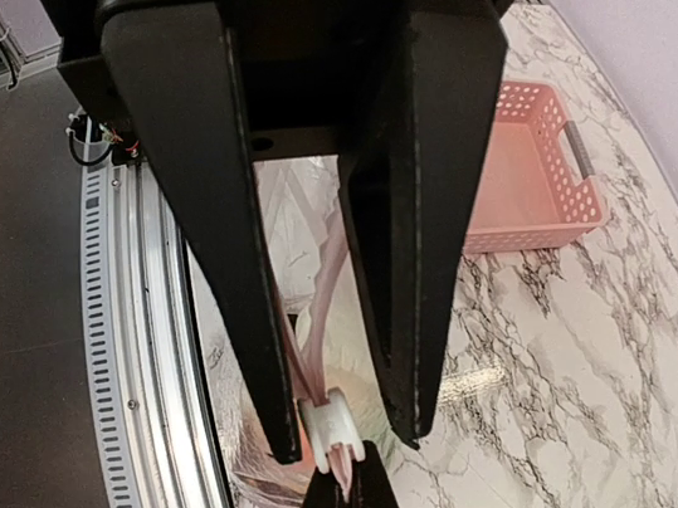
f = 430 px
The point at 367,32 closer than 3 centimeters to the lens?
No
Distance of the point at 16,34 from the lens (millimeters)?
Somewhere near 536 millimeters.
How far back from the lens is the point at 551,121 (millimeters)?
501 millimeters, roughly.
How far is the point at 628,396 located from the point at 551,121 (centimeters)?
approx 36.2 centimeters
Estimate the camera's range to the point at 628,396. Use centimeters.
42.9 centimeters, roughly.
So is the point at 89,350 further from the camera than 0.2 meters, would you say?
Yes
